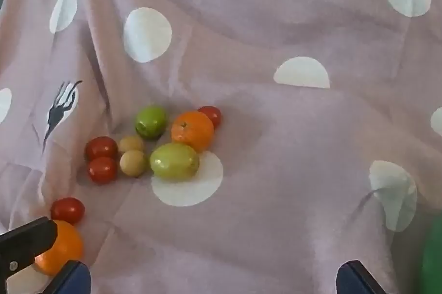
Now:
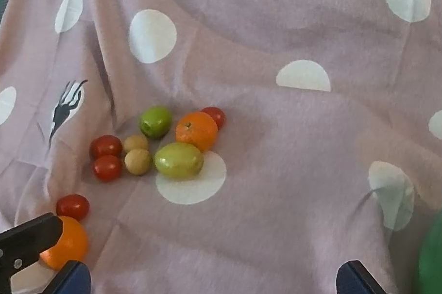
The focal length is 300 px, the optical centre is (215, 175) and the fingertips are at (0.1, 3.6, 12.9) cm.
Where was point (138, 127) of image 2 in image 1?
[134, 127]
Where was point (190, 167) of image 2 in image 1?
[186, 168]
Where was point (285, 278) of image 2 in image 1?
[284, 281]
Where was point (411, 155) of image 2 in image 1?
[413, 152]
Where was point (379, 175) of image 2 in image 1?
[380, 174]
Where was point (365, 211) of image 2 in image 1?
[366, 211]
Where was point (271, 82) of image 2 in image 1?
[269, 79]
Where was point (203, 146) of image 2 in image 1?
[199, 146]
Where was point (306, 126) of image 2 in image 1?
[305, 124]
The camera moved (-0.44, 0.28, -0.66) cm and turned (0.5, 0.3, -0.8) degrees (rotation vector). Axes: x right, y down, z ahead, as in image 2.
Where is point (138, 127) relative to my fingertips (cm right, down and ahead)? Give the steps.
Same point in image 1: (134, 127)
Lens distortion: small
Without the rotation = (134, 127) rotated by (-0.5, -0.3, 0.8) degrees = (133, 128)
Disparity in x = 133 − 138 = -5 px, too small to triangulate
Estimated depth ≈ 33.7 cm
Right of the camera ≈ -8.9 cm
Down from the camera ≈ -5.6 cm
Offset = (right, down, depth) − fingertips = (-8.9, -5.6, 33.7) − (0.1, 3.6, 12.9) = (-9.0, -9.2, 20.8) cm
Is that point where the fingertips would close? no
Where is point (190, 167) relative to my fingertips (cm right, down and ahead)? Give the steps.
Same point in image 1: (186, 168)
Lens distortion: small
Without the rotation = (186, 168) rotated by (-0.5, -0.3, 0.8) degrees = (185, 170)
Disparity in x = 185 − 190 = -5 px, too small to triangulate
Estimated depth ≈ 26.8 cm
Right of the camera = (x − centre x) × depth / focal length = (190 − 215) × 26.8 / 300 = -2.2 cm
Down from the camera = (y − centre y) × depth / focal length = (167 − 175) × 26.8 / 300 = -0.7 cm
Offset = (right, down, depth) − fingertips = (-2.2, -0.7, 26.8) − (0.1, 3.6, 12.9) = (-2.3, -4.3, 13.9) cm
Is that point where the fingertips would close? no
